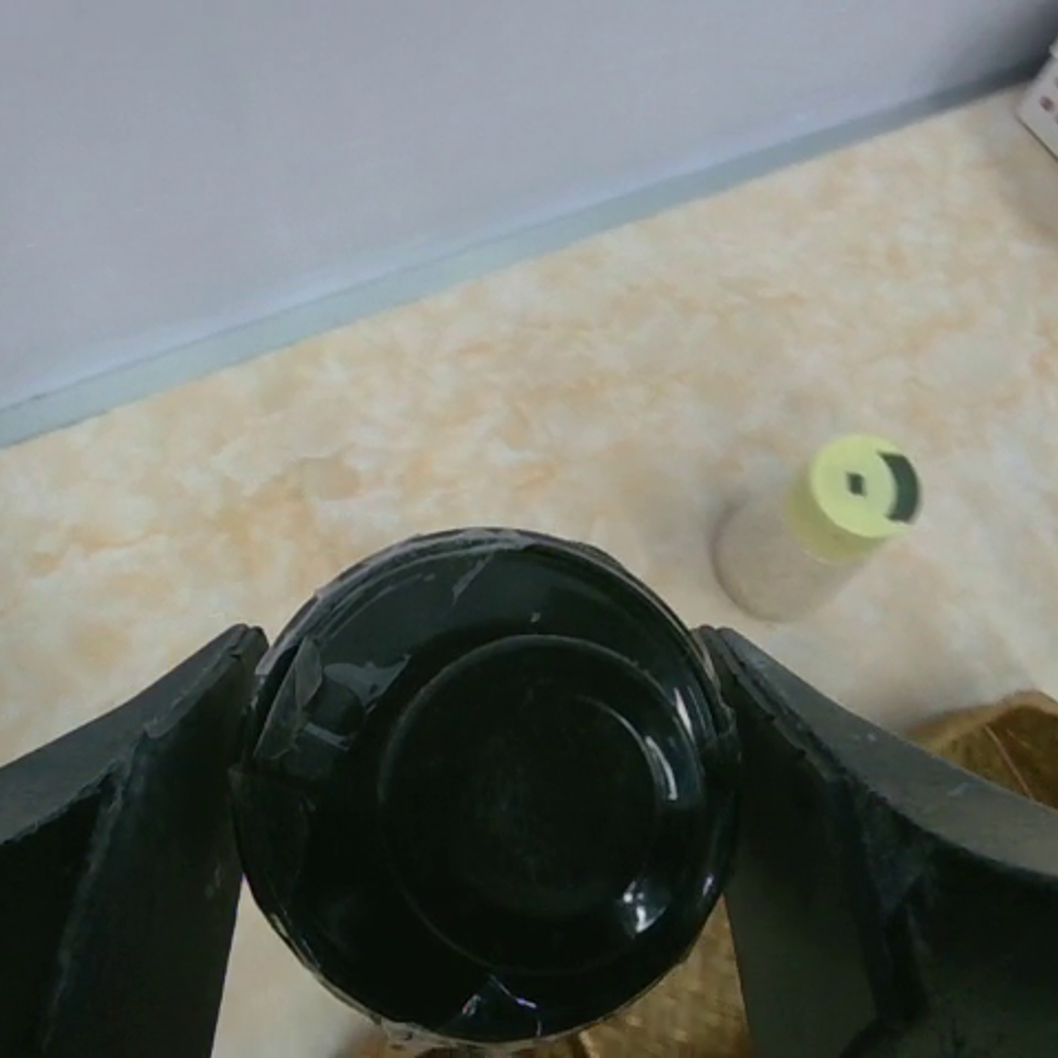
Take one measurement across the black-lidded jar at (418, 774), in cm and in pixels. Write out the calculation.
True size: about 5.6 cm
Endpoints: (246, 746), (731, 827)
Size in pixels = sqrt((731 - 246)^2 + (827 - 746)^2) = 492 px
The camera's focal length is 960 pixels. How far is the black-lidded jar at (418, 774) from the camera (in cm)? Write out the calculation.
Depth = focal length * true size / size in pixels = 960 * 5.6 / 492 = 10.9 cm
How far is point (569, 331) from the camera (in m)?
0.53
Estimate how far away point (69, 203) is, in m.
0.39
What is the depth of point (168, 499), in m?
0.48
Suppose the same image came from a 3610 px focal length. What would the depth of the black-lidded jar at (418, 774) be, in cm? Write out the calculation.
Depth = focal length * true size / size in pixels = 3610 * 5.6 / 492 = 41.1 cm
